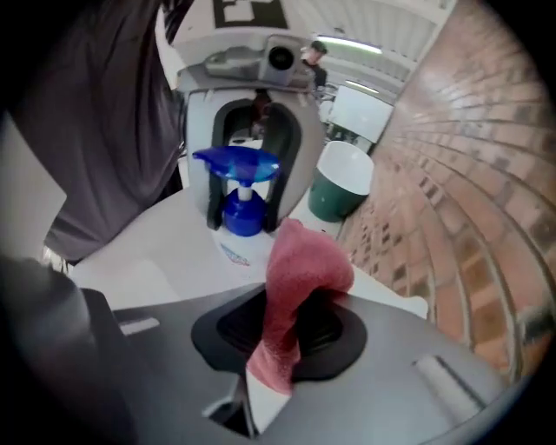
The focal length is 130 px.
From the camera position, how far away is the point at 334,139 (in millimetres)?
3001

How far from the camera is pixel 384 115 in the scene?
5.666 ft

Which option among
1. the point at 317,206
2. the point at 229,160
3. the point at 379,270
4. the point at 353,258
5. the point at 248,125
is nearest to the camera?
the point at 229,160

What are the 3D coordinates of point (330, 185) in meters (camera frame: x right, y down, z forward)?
(0.452, -0.300, 1.100)

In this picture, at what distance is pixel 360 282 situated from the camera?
0.622 ft

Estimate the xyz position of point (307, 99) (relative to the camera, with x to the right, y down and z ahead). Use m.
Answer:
(0.021, -0.090, 0.077)

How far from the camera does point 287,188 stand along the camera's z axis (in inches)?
3.27

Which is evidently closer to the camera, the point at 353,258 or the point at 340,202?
the point at 353,258

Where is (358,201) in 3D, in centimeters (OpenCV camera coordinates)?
(74.7, -17.2, 113.0)

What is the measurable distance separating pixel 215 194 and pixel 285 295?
73 mm

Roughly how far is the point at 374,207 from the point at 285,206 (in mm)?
918

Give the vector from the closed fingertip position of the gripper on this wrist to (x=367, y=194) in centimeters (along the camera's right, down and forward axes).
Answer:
(80.8, -28.3, 95.6)

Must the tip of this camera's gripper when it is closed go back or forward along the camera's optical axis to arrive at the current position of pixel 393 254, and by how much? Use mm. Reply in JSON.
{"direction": "forward", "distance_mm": 228}

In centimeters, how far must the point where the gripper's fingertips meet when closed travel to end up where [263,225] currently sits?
5.1

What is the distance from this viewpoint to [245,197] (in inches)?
2.95

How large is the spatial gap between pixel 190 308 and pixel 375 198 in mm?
1084

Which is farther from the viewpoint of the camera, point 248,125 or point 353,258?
point 353,258

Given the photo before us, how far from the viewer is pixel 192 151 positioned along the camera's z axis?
0.220 ft

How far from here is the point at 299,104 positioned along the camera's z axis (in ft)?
0.247

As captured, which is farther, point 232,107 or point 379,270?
point 379,270

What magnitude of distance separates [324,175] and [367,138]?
2.318m

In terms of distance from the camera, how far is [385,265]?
0.346m

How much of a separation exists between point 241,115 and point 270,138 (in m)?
0.036

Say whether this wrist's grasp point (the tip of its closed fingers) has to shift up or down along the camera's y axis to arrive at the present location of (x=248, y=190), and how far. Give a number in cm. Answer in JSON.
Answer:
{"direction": "up", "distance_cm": 6.9}

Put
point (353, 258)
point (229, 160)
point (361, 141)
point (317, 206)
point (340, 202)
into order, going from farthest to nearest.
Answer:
point (361, 141)
point (317, 206)
point (340, 202)
point (353, 258)
point (229, 160)

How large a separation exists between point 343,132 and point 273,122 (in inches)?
144.12

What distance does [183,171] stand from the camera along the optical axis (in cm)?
167.3
